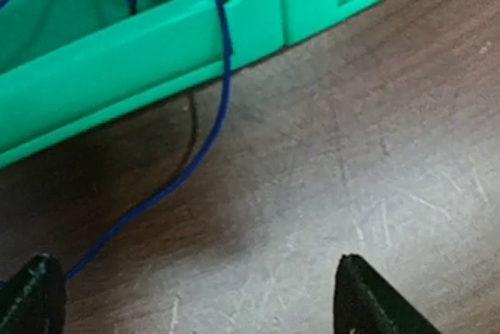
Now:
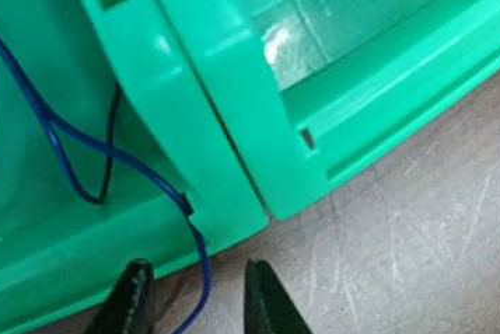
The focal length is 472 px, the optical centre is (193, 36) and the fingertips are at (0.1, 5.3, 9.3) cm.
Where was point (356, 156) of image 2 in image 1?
out of view
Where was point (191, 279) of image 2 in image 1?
[174, 131]
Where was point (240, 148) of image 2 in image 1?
out of view
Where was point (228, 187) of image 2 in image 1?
out of view
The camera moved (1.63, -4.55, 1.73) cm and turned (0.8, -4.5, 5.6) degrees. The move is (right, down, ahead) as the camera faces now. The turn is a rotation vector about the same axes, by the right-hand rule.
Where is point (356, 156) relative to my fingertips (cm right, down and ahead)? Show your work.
In image 1: out of view, so can't triangulate
Depth by eye ≈ 10.7 cm
Right of the camera ≈ 3.9 cm
Down from the camera ≈ 2.9 cm
From the fingertips = (right, down, depth) - fingertips = (3.9, 2.9, 10.7) - (0.1, 5.3, 9.3) = (3.8, -2.4, 1.4) cm
Between the fingers? no
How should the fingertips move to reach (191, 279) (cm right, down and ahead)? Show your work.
In image 1: (174, 131)
Lens distortion: too large to triangulate
Depth by eye ≈ 13.8 cm
Right of the camera ≈ -0.1 cm
Down from the camera ≈ 7.8 cm
From the fingertips = (right, down, depth) - fingertips = (-0.1, 7.8, 13.8) - (0.1, 5.3, 9.3) = (-0.2, 2.5, 4.5) cm
Between the fingers? no
